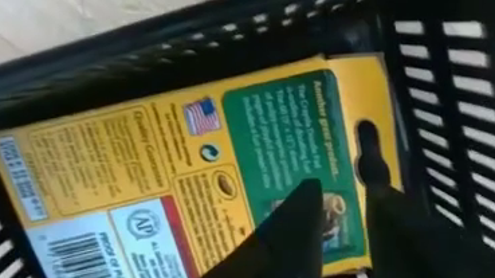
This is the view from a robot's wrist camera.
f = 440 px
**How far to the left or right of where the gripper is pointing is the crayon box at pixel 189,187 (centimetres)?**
left 5 cm

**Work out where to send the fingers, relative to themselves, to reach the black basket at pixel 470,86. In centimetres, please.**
right 3 cm; up 3 cm; forward 1 cm

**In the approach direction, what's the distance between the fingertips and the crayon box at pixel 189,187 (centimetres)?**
2 cm

